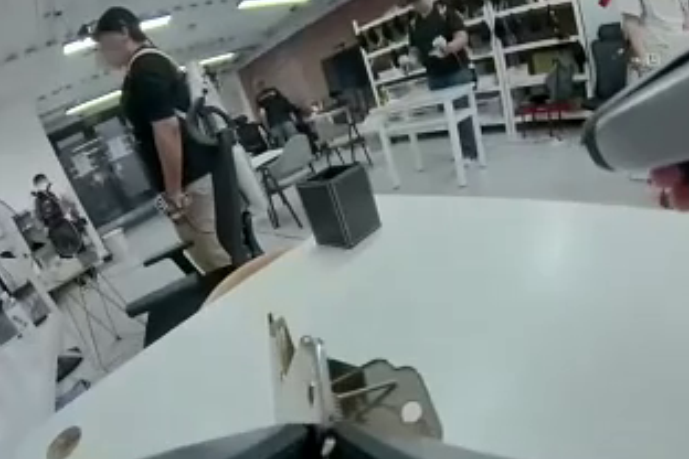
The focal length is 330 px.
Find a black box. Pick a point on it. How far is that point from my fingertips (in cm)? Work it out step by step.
Where the fingertips would meet: pixel (334, 420), depth ≈ 11.0 cm
Black box: pixel (338, 197), depth ≈ 49.7 cm
Forward = object depth − fingertip depth = 49.7 − 11.0 = 38.7 cm
Right of the fingertips ≈ 3.4 cm
Down from the fingertips ≈ -16.0 cm
Straight-line distance = √(forward² + right² + down²) = √(38.7² + 3.4² + (-16.0)²) = 42.0 cm
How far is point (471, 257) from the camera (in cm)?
40.4
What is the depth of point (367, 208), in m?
0.539
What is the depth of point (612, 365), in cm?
20.8
